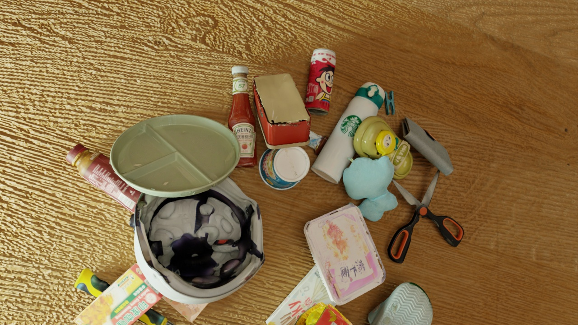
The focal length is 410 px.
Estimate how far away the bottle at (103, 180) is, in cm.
78.4
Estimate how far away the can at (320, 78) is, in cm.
88.2
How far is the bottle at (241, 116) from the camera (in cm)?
84.0
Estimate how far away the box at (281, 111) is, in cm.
80.2
